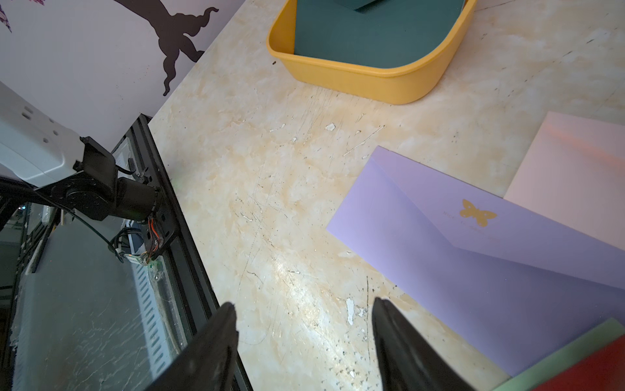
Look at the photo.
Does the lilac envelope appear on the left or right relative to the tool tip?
Right.
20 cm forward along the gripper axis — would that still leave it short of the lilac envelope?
No.
